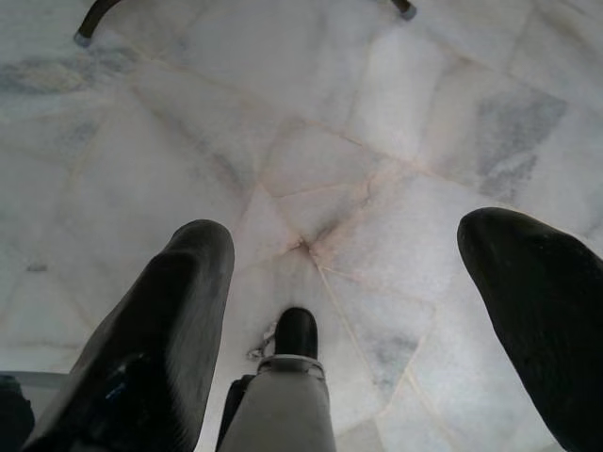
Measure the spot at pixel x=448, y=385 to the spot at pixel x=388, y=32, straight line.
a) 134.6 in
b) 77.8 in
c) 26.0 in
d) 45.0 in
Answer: c)
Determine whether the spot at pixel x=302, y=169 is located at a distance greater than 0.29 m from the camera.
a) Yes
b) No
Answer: a)
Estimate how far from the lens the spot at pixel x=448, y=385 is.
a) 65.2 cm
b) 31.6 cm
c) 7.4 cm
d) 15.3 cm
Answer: a)
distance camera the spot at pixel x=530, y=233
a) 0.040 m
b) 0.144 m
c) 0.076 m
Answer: c)
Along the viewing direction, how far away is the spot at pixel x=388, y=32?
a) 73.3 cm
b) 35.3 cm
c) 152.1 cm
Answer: a)
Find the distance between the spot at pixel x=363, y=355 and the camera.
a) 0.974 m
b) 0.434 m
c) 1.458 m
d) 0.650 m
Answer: d)
